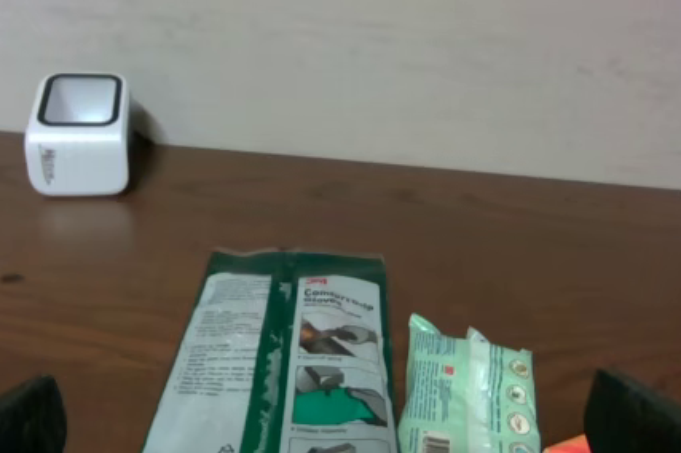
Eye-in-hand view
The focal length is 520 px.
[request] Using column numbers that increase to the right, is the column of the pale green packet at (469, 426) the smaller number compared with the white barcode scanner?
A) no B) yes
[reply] A
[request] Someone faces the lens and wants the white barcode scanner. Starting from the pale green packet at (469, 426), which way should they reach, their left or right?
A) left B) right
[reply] B
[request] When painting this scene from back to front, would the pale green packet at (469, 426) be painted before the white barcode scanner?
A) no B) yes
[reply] A
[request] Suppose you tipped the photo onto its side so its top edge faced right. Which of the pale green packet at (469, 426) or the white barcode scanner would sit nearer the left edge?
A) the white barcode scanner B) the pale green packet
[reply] B
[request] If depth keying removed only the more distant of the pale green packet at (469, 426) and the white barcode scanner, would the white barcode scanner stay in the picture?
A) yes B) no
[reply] B
